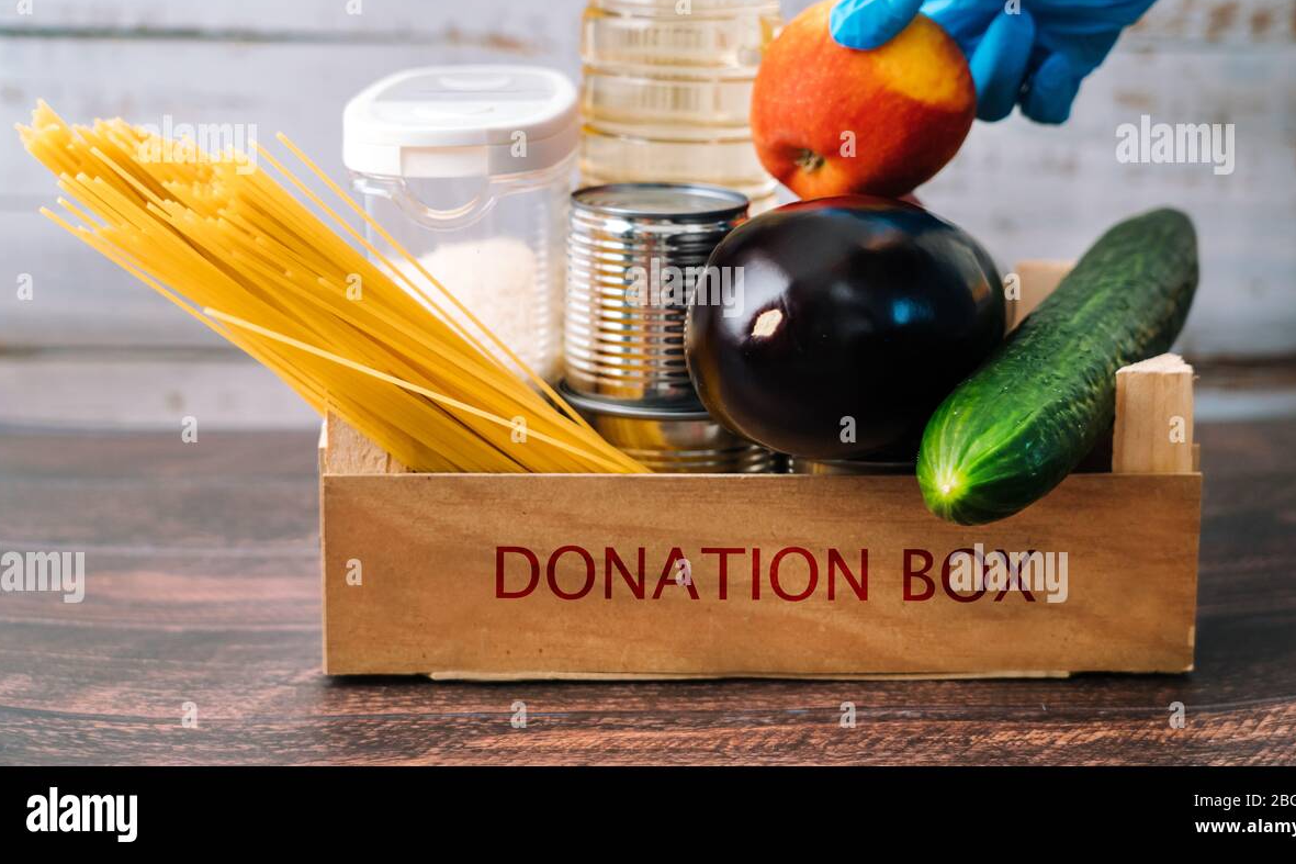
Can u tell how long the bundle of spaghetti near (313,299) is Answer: About 24.3 centimeters.
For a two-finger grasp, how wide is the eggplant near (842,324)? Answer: About 11.0 centimeters.
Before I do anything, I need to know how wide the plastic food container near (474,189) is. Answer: About 9.0 centimeters.
